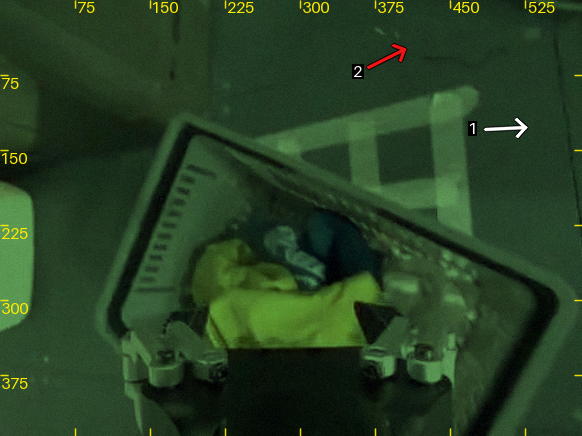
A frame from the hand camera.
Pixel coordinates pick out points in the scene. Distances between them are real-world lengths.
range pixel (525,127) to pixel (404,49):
16.1 centimetres.
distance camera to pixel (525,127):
41.5 centimetres.
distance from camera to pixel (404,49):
47.2 centimetres.
